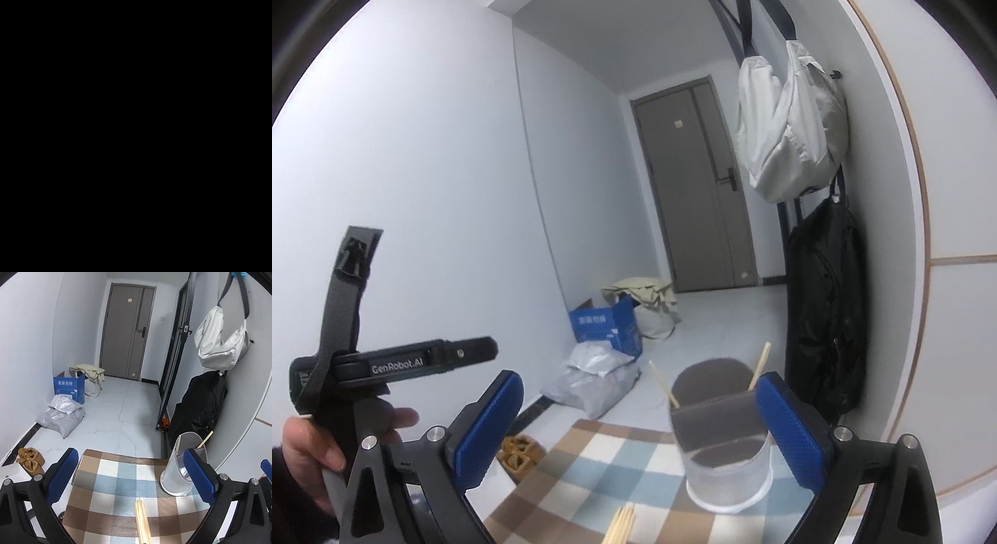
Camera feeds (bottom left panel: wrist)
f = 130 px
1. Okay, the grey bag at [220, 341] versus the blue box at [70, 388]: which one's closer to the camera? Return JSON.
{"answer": "grey bag"}
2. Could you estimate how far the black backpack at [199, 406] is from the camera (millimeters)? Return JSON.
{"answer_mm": 531}
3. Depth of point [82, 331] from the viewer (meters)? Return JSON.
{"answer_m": 1.519}
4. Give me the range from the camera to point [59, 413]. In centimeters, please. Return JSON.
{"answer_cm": 104.9}
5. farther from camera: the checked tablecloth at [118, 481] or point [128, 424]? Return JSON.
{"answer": "point [128, 424]"}
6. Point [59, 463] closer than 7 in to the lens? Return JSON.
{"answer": true}
